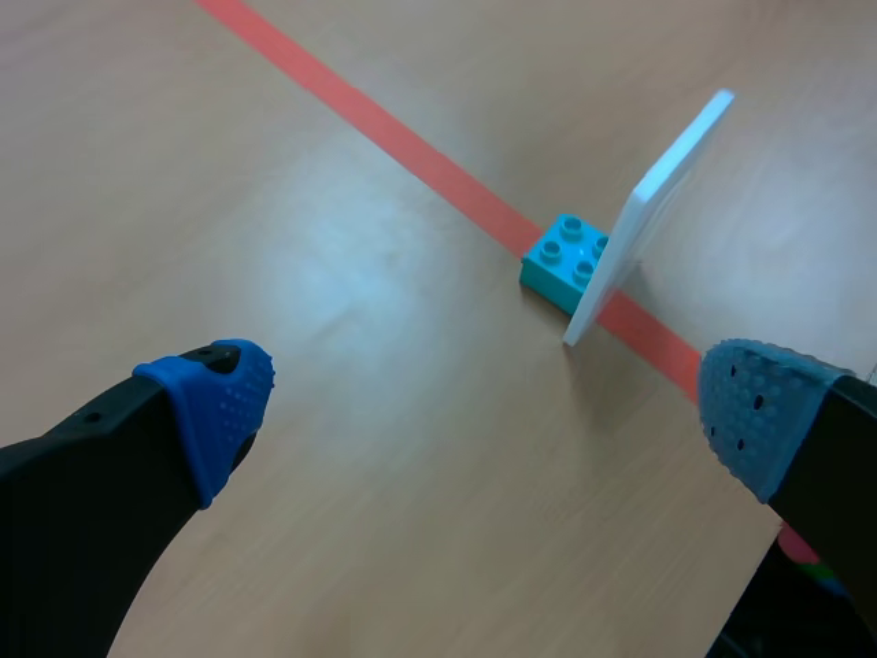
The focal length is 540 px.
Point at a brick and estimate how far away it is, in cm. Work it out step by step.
Pixel: (562, 259)
Opposite edges: (542, 296), (586, 222)
Apparent size = √((586 - 542)² + (296 - 222)²) = 86 px
Real size ≈ 3.5 cm
Depth = focal length · real size / apparent size = 540 · 3.5 / 86 = 22.0 cm
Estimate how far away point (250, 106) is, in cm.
25.8
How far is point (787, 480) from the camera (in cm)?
8.9
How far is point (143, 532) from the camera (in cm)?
7.9
